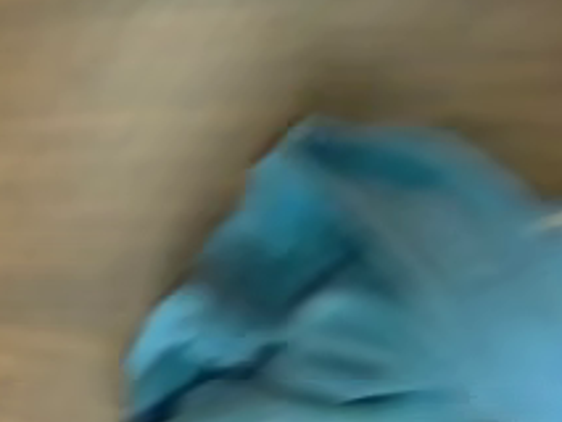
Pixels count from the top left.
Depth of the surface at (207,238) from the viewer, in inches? 10.3 in
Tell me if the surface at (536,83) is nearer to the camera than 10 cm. Nope
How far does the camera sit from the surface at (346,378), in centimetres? 24.6 cm
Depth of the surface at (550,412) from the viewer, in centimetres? 24.6 cm
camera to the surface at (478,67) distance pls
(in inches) 10.0 in
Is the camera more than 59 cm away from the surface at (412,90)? Nope
